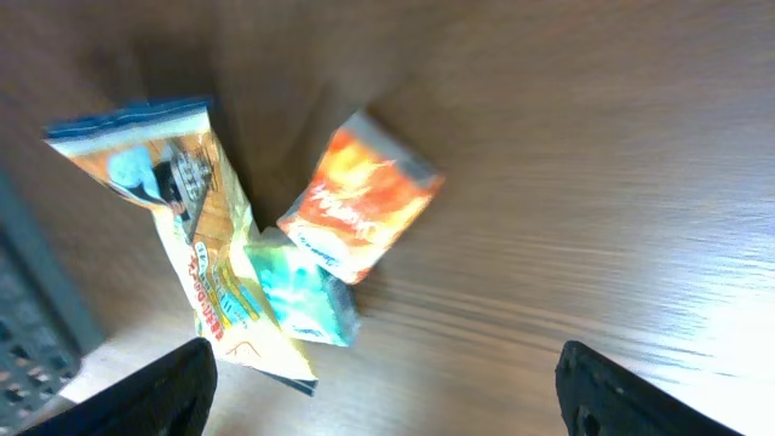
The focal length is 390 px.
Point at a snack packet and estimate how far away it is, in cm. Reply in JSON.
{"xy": [372, 188], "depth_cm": 18.2}
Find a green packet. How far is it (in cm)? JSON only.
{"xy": [308, 296], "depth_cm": 23.5}
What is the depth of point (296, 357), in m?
0.280
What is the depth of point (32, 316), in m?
0.426
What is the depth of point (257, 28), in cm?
20.3
